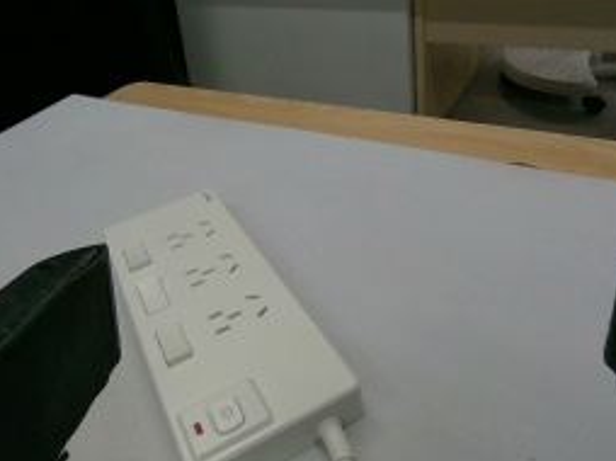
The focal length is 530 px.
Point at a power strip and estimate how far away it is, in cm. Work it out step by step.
Location: (217, 343)
Edge pixels: (152, 370), (295, 298)
Apparent size = sqrt((295 - 152)**2 + (370 - 298)**2) = 160 px
Real size ~ 8.3 cm
Depth = focal length * real size / apparent size = 530 * 8.3 / 160 = 27.5 cm
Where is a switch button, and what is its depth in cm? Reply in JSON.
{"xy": [224, 413], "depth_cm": 23.8}
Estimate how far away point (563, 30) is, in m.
1.320
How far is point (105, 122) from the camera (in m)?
0.594
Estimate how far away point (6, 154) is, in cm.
56.3
